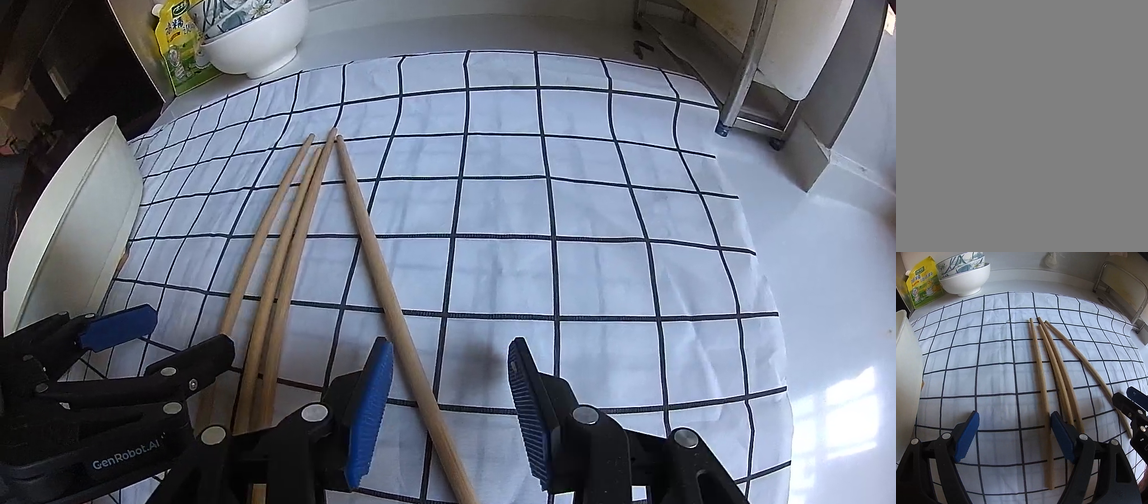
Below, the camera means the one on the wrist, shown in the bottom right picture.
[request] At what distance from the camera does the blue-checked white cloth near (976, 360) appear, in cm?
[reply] Maybe 14.5 cm.
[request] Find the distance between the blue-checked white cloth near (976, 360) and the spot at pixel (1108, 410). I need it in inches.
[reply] It comes to 7.5 in.
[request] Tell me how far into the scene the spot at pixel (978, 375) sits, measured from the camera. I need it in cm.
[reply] About 13.6 cm.
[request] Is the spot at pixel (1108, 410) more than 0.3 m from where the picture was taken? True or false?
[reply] False.
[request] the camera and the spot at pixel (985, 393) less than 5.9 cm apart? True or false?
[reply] False.
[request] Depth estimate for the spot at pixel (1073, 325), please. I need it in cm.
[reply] Estimated at 18.8 cm.
